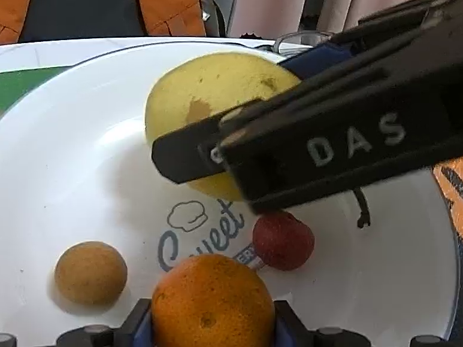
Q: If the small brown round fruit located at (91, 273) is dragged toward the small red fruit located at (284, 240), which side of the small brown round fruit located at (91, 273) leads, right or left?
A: right
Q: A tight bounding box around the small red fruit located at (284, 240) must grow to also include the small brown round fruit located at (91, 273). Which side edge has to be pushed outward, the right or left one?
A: left
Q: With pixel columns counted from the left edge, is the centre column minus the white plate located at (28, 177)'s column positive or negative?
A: positive
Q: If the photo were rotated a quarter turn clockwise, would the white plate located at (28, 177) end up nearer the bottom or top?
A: top
